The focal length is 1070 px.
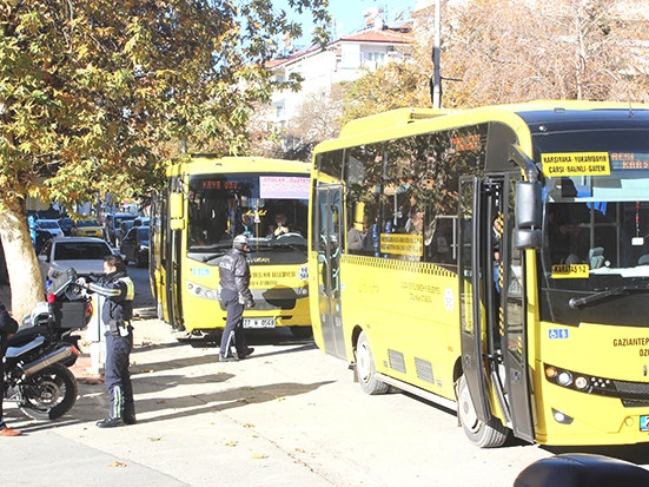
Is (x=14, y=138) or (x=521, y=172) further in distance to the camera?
(x=14, y=138)

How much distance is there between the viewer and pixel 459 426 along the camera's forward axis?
35.7ft

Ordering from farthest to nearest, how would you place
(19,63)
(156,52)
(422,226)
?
(156,52) > (19,63) > (422,226)

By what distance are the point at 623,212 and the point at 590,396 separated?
4.90ft

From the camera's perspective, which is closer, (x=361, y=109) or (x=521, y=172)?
(x=521, y=172)

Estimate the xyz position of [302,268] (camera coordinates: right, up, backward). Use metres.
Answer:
(-0.38, -0.42, -18.08)

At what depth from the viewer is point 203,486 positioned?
8.62m

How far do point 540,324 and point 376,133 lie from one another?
4.57 metres

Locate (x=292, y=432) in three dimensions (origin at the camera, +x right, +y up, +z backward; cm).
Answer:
(-32, -191, -1088)

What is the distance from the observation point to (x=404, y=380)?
11732 mm

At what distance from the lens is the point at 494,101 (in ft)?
106

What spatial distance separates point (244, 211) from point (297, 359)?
292cm

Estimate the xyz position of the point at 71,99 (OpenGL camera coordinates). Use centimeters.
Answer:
(-428, 243, -1817)

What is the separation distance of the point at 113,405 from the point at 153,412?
3.94 feet

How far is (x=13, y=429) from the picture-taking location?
10657mm

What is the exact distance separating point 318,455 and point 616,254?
3.28 metres

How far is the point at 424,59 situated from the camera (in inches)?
1635

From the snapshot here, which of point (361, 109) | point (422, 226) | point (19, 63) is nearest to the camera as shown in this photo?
point (422, 226)

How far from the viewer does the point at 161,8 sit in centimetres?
2071

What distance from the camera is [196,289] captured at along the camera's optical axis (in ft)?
58.5

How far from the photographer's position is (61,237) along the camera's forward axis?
27995mm

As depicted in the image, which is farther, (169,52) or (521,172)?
(169,52)

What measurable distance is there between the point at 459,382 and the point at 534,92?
2148 cm
